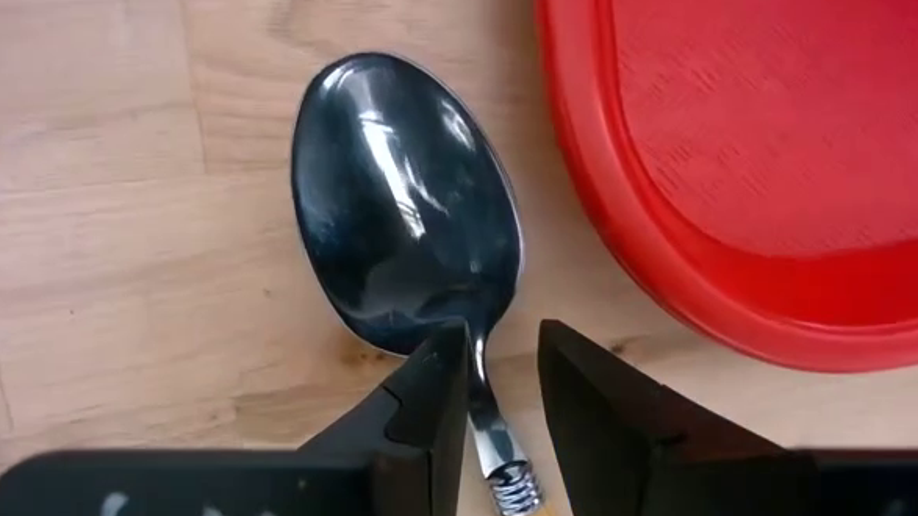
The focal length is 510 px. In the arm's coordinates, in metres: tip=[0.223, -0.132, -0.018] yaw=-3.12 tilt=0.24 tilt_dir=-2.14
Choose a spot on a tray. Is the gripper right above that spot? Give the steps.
Tray: at (759, 146)
Spot straight below the gripper: (495, 345)
Offset right in the picture ≈ 0.057 m
Offset up in the picture ≈ 0.043 m
Picture right, in the arm's axes = (cos(yaw), sin(yaw)) = (cos(-3.12), sin(-3.12)) = (-1.000, -0.022)
Picture up, in the arm's axes = (-sin(yaw), cos(yaw)) = (0.022, -1.000)
Move = offset right × picture right + offset up × picture up = 0.057 × (-1.000, -0.022) + 0.043 × (0.022, -1.000) = (-0.056, -0.044) m
Target = tip + move = (0.223, -0.132) + (-0.056, -0.044) = (0.167, -0.176) m
Distance to move = √((-0.056)² + (-0.044)²) = 0.071 m
Lined up (within 0.02 m)? 0.071 ≥ 0.02, so no
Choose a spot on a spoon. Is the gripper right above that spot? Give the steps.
Spoon: at (412, 247)
Spot straight below the gripper: (495, 345)
Offset right in the picture ≈ -0.018 m
Offset up in the picture ≈ 0.022 m
Picture right, in the arm's axes = (cos(yaw), sin(yaw)) = (cos(-3.12), sin(-3.12)) = (-1.000, -0.022)
Picture up, in the arm's axes = (-sin(yaw), cos(yaw)) = (0.022, -1.000)
Move = offset right × picture right + offset up × picture up = -0.018 × (-1.000, -0.022) + 0.022 × (0.022, -1.000) = (0.018, -0.022) m
Target = tip + move = (0.223, -0.132) + (0.018, -0.022) = (0.241, -0.154) m
Distance to move = √(0.018² + (-0.022)²) = 0.028 m
Lined up (within 0.02 m)? 0.028 ≥ 0.02, so no
